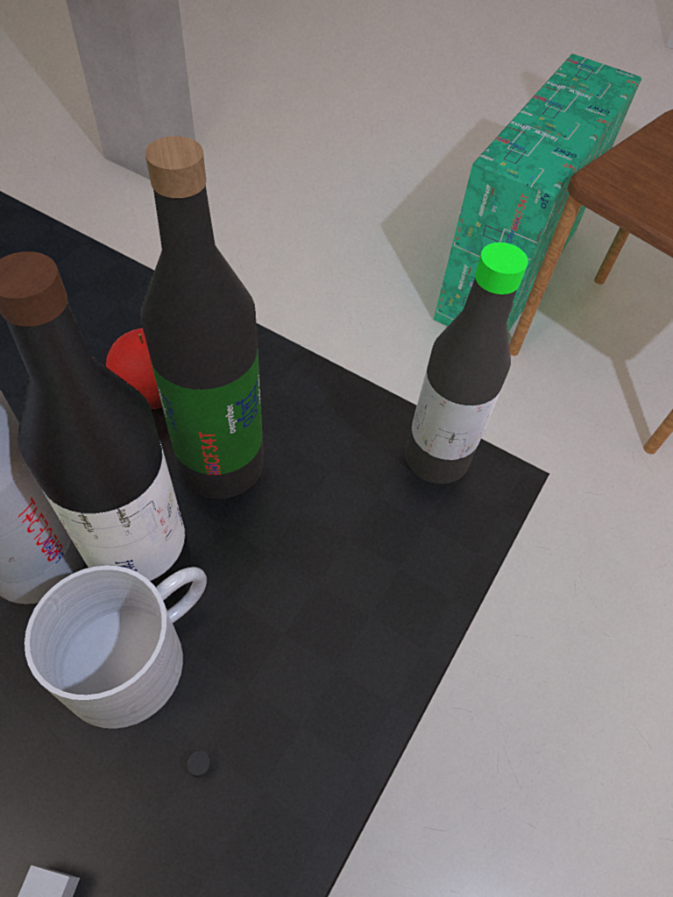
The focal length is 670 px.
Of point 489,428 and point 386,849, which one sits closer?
point 386,849

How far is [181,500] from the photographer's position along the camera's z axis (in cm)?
57.8

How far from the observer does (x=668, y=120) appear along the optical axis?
1374 millimetres

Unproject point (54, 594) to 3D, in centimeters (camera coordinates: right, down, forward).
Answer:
(-18.7, 9.7, 44.5)

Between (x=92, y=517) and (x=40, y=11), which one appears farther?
(x=40, y=11)

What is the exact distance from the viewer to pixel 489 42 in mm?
2479

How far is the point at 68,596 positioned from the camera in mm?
461

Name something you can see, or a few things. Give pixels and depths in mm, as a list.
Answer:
- mug (110,642): 502 mm

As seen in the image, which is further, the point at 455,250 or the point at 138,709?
the point at 455,250

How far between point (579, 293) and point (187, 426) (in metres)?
1.506

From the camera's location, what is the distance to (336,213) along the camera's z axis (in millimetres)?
1868

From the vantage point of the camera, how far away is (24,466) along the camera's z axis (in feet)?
1.367

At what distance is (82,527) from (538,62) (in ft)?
8.594

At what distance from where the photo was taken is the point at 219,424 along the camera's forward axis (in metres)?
0.493

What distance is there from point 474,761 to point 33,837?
32.64 inches

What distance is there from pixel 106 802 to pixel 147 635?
0.113m

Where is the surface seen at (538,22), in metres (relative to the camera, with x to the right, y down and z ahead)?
(0.782, -1.650, 2.595)

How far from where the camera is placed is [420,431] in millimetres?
563
